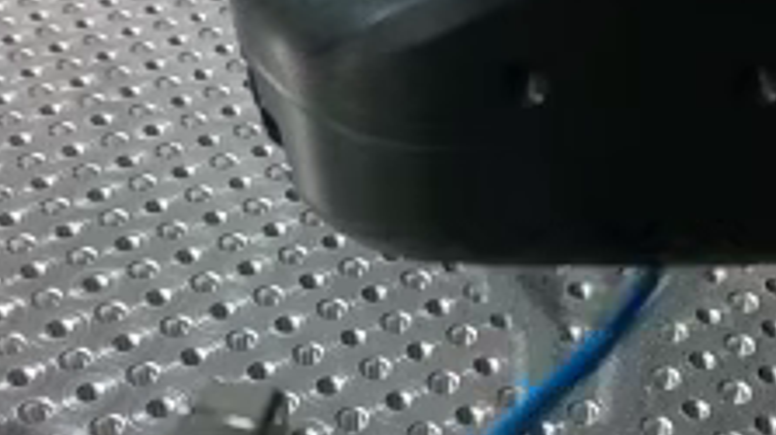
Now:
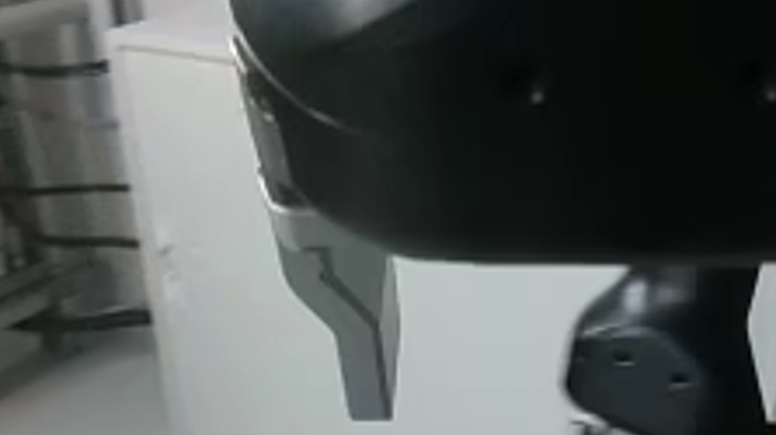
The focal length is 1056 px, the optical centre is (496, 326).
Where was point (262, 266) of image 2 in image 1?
out of view
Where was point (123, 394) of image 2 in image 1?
out of view
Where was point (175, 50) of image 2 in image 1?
out of view
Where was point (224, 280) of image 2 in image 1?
out of view
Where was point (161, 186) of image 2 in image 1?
out of view
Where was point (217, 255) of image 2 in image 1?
out of view
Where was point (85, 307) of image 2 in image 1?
out of view
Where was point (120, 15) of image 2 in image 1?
out of view
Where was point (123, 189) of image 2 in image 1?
out of view
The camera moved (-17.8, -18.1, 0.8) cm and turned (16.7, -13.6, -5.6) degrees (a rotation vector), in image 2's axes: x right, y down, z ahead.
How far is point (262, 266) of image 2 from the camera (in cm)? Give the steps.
Match in image 1: out of view, so can't triangulate
Depth: about 163.7 cm
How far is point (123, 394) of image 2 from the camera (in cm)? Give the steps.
Match in image 1: out of view, so can't triangulate
Depth: about 206.2 cm
